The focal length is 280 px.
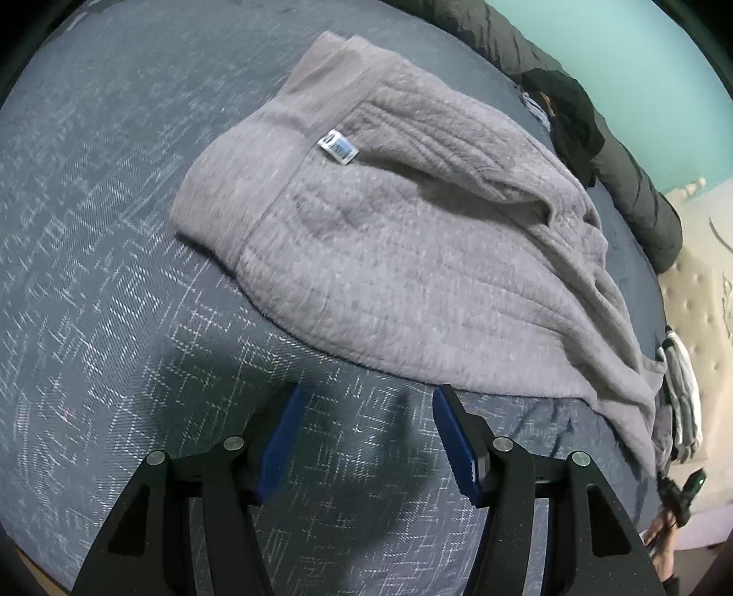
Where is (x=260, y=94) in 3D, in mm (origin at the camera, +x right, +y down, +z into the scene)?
(-79, -163, 153)

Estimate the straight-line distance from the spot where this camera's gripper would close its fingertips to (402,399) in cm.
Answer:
3.1

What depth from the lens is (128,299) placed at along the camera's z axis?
3.69 inches

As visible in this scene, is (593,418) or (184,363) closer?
(184,363)

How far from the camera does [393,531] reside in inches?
4.90

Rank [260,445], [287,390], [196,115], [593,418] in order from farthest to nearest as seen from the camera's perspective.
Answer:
[593,418]
[196,115]
[287,390]
[260,445]

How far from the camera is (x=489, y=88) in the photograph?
0.395 metres

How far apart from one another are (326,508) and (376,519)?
0.099 ft

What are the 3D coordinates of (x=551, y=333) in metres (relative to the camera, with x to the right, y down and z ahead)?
(0.162, 0.018, 0.209)

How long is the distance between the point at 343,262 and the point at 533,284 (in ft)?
0.498

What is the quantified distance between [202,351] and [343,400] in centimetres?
7.1

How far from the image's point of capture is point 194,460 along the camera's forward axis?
67 mm

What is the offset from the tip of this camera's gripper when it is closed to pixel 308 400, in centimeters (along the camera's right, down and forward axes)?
(-2.7, 0.6, -0.5)

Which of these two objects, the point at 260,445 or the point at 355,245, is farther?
the point at 355,245

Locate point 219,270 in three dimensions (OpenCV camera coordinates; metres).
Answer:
(-0.070, -0.020, 0.119)

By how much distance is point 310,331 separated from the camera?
13.2 centimetres

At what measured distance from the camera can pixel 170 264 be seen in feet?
0.353

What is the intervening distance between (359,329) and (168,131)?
0.173 meters

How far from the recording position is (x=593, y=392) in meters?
0.244

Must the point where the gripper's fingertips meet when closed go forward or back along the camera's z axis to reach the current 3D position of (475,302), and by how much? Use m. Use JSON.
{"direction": "forward", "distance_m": 0.047}

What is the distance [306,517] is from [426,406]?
0.299 ft

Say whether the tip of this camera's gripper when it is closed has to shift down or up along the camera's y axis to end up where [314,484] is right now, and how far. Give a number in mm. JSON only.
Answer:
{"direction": "down", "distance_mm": 47}

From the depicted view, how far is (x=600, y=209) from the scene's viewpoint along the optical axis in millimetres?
527

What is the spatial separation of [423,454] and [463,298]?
0.325 ft

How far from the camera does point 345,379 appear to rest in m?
0.138

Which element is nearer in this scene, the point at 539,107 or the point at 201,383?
the point at 201,383

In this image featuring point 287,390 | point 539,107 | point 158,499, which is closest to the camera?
point 158,499
